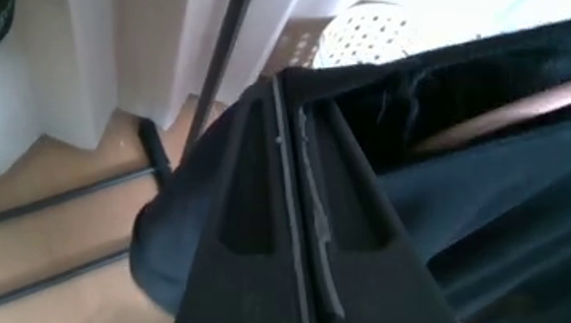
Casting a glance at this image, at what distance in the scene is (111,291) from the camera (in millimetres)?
1069

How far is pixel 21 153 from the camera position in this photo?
108.2cm

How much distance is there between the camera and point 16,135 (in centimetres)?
100.9

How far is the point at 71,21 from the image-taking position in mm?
708

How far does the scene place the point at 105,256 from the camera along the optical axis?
1.089 meters

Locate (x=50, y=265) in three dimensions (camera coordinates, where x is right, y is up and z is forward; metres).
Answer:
(-0.482, -0.213, 1.055)

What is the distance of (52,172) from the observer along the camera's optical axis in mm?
1130

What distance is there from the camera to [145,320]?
1065mm

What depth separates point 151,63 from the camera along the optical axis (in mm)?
978

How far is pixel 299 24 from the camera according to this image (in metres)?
0.986

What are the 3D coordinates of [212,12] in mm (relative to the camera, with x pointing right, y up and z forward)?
(-121, 248, 843)
